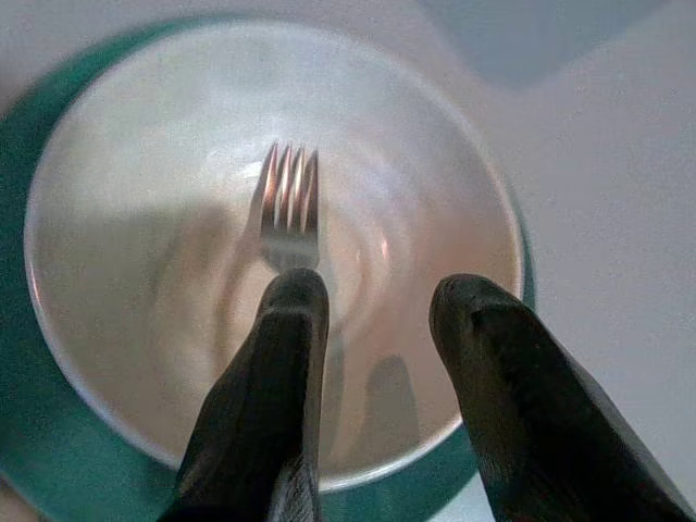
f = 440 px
What distance separates the point at 451,364 from the camera? No need to be exact.
9 centimeters.
what is distance of the point at 382,253 to the camera
No need to be exact.
17 centimeters.
Does the point at 206,285 sit beyond the 20 centimeters mark from the camera?
No.
what is distance of the point at 147,285 to the camera
No need to be exact.
14 centimeters.
Order the point at 78,127 and the point at 327,259 by distance to the camera: which is closest?
The point at 78,127.
depth of the point at 202,364
No need to be exact.
14 centimeters.
